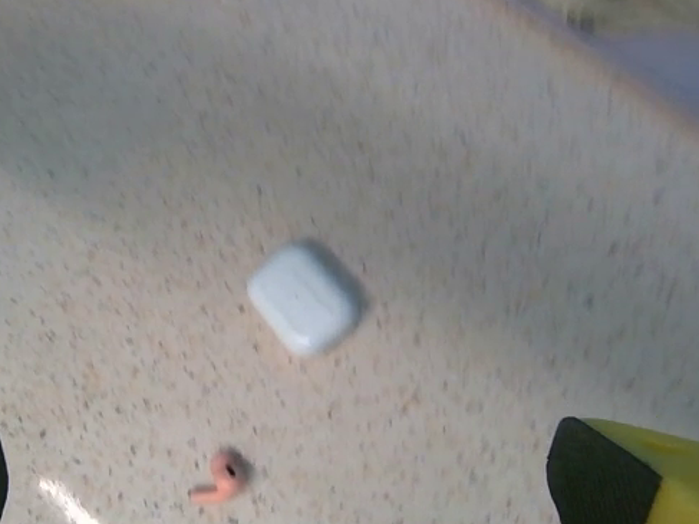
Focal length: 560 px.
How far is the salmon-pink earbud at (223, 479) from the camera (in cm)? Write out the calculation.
Physical span ≈ 2.8 cm
Opposite edges: (208, 503), (240, 455)
Span in the image = sqrt((240 - 208)^2 + (503 - 455)^2) = 58 px
Depth = focal length * physical span / span in the image = 560 * 2.8 / 58 = 27.0 cm
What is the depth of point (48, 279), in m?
0.362
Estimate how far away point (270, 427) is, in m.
0.294
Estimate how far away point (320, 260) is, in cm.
30.4
